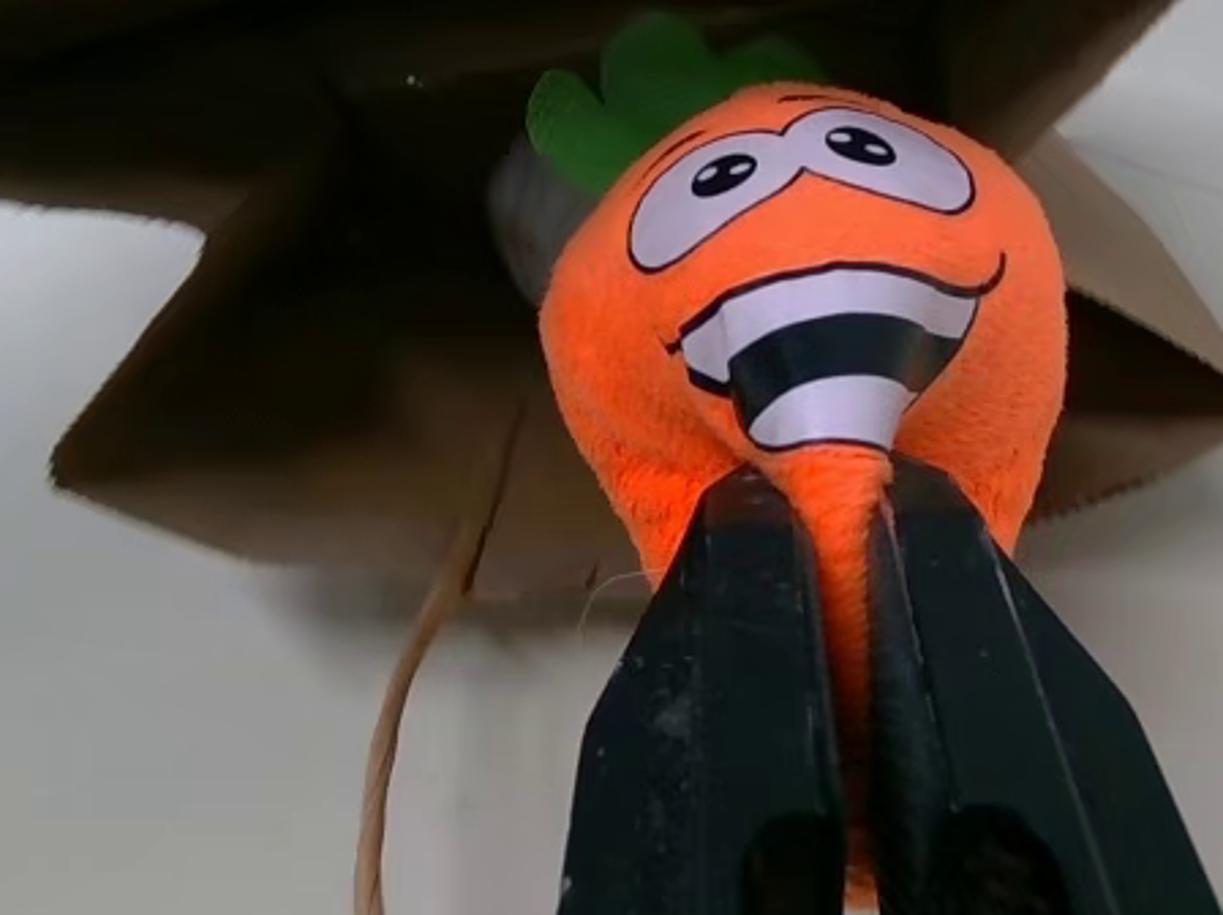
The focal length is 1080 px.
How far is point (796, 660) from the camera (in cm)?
6.6
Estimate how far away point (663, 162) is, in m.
0.13
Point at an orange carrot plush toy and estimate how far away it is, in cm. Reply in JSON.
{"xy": [810, 284], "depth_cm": 10.2}
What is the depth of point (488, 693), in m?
0.20
